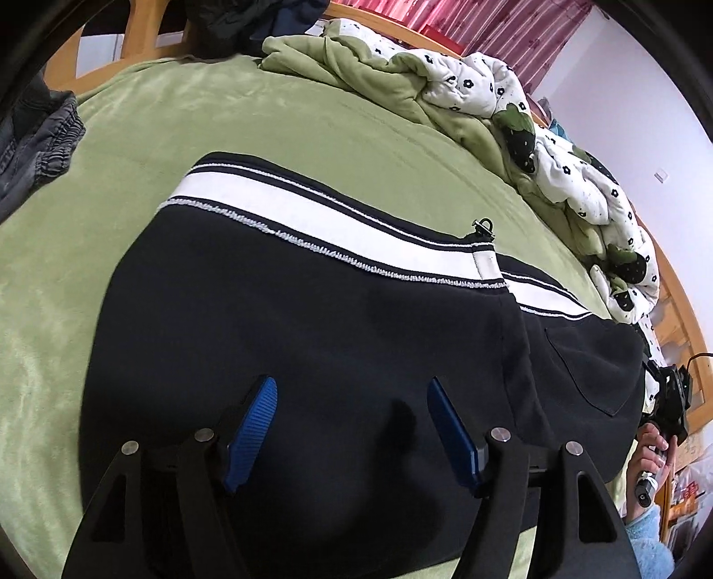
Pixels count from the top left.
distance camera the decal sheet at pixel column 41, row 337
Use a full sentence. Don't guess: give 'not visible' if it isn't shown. not visible
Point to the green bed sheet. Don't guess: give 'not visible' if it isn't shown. column 223, row 120
